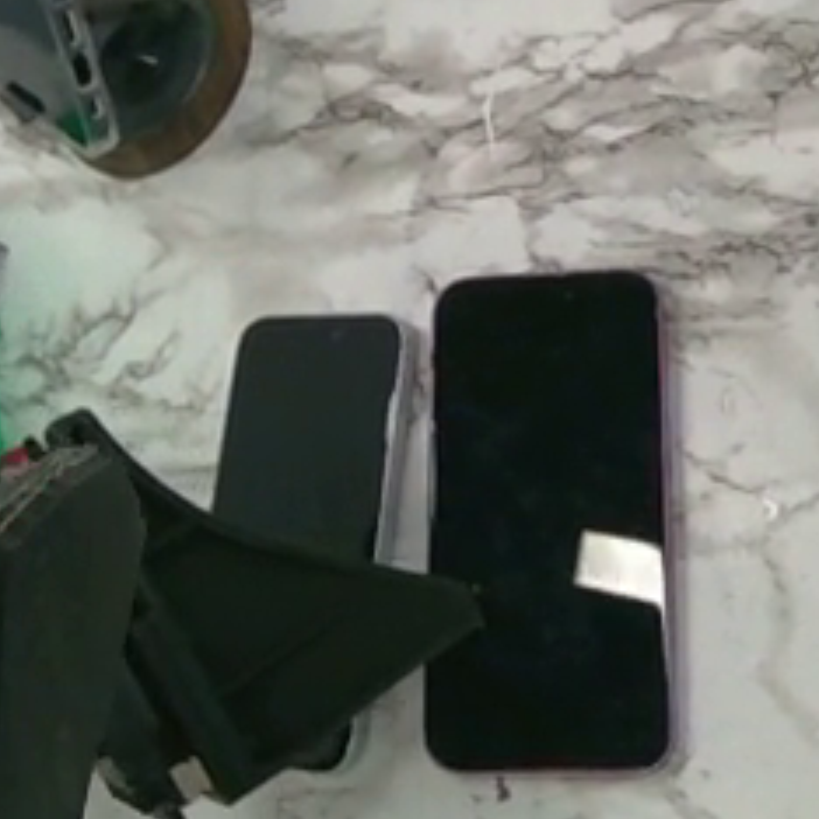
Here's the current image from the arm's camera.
Where should a robot be, right or left of the purple phone, to push it away from the side edge of the picture it's nearest?
Answer:
Right
Which way should I slide the crop box to centre the purple phone, left or right?
Answer:
Right
